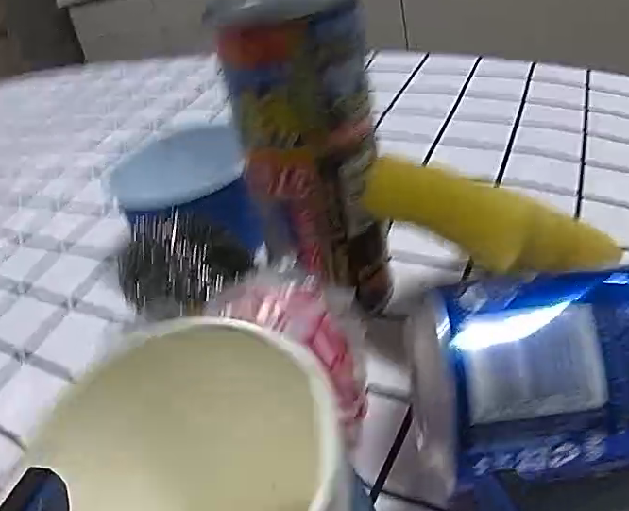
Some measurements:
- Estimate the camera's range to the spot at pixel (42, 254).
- 333 mm
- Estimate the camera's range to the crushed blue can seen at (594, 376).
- 135 mm
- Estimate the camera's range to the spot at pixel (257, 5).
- 182 mm
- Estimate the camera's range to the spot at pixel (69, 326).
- 272 mm
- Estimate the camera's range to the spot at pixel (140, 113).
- 488 mm
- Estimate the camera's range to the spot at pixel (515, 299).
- 150 mm
